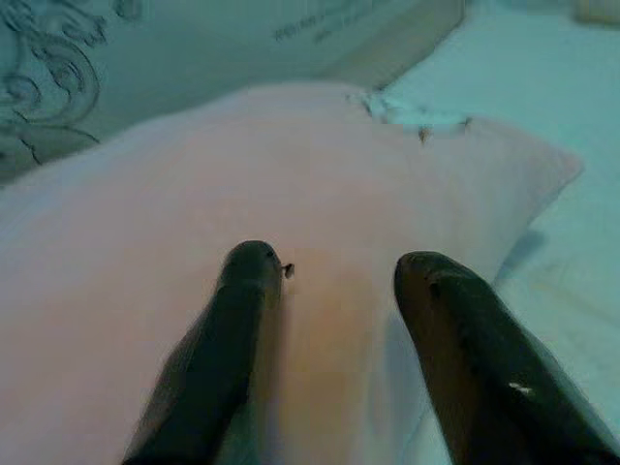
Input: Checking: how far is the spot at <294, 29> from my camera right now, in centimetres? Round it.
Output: 47
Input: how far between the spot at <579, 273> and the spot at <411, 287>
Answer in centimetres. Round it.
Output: 28
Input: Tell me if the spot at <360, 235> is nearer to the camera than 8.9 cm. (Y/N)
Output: N
